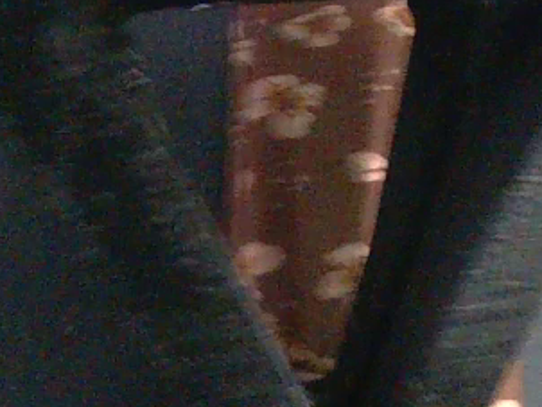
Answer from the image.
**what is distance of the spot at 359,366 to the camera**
I'd estimate 76 mm.

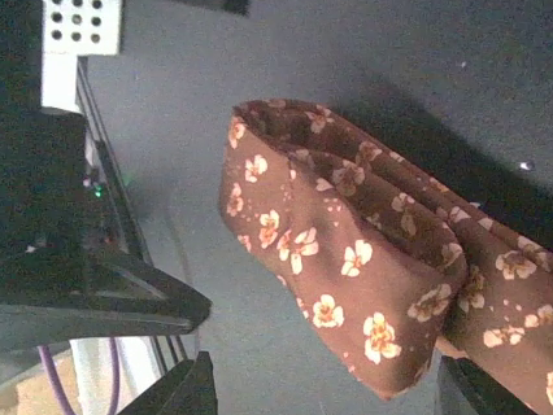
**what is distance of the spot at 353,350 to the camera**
I'd estimate 116 mm.

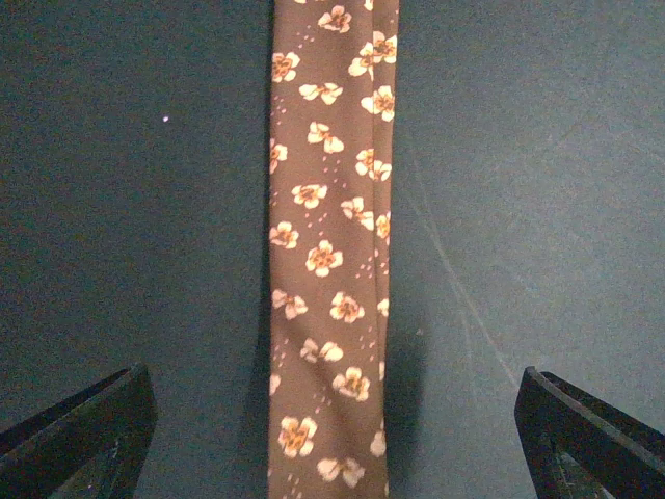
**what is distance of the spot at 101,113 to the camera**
I'd estimate 139 mm.

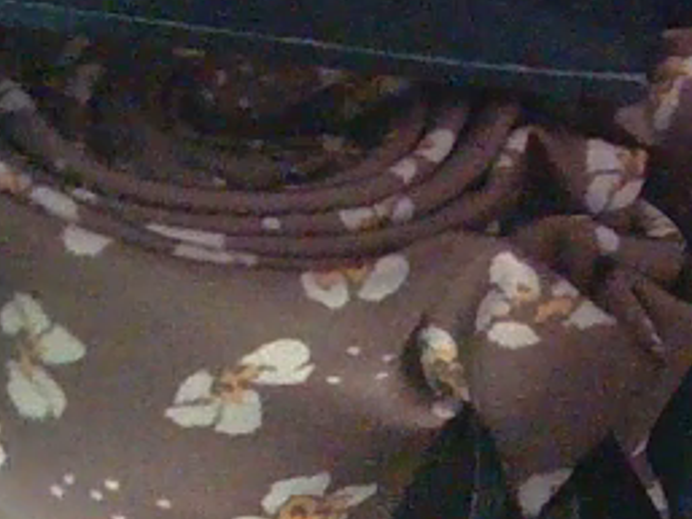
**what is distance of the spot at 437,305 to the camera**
I'd estimate 85 mm.

